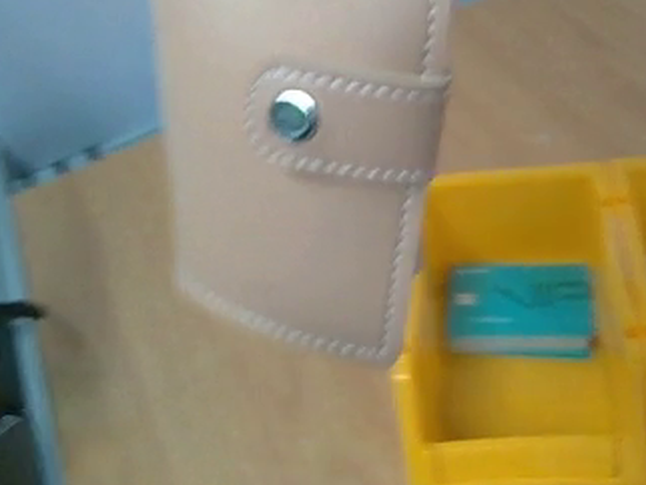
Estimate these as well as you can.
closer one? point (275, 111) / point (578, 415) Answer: point (275, 111)
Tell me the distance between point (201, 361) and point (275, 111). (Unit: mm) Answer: 383
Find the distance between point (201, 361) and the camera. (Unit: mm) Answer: 522
